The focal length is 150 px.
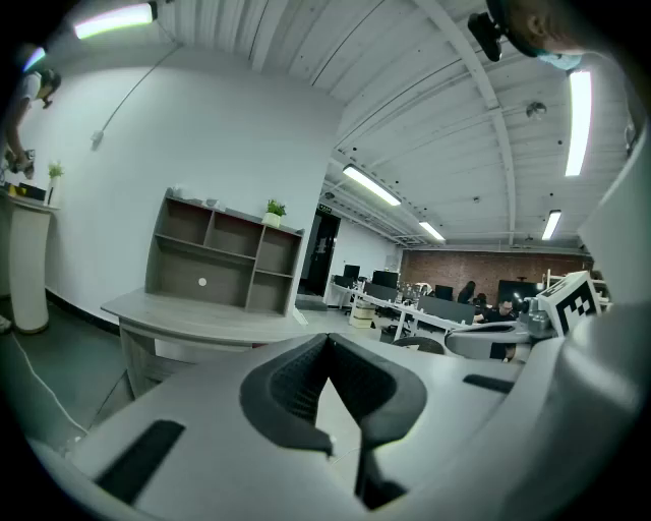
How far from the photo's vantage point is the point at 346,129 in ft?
5.275

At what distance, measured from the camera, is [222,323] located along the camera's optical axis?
61.7cm

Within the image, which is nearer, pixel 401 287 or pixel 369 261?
pixel 401 287

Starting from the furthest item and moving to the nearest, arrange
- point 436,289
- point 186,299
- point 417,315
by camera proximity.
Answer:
point 436,289 → point 417,315 → point 186,299

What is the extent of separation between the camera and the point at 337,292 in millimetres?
4326

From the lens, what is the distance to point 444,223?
3.375 metres

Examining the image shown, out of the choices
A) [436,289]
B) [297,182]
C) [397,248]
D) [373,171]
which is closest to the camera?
[297,182]

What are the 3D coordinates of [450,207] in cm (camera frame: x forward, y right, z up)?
(262.5, 258.3, 113.9)

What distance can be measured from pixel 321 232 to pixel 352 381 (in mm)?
4641

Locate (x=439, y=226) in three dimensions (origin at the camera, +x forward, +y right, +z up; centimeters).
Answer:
(359.7, 308.2, 95.3)

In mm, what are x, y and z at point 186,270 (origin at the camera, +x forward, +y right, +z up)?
(741, -848, -54)

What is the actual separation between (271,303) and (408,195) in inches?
123.29

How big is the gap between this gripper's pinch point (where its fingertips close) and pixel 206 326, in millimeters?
718

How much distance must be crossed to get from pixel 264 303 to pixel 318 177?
1.039 m

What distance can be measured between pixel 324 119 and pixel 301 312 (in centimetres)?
338.5

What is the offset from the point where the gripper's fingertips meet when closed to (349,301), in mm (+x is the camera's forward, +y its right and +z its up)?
(4439, 676, -1175)

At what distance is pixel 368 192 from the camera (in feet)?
9.708

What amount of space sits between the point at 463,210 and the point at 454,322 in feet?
7.969

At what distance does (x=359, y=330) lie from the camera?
2993mm

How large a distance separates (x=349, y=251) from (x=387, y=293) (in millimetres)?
2085

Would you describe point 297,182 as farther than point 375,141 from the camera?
No

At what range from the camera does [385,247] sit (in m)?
5.109

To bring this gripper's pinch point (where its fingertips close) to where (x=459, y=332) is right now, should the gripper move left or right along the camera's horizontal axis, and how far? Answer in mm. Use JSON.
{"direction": "right", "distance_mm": 158}

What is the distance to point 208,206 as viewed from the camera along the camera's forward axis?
2.301 ft

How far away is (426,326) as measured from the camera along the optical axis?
3.842 metres

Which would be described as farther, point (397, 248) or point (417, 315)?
point (397, 248)

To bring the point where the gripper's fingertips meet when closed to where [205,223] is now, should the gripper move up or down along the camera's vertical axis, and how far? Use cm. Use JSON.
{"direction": "up", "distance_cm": 28.3}
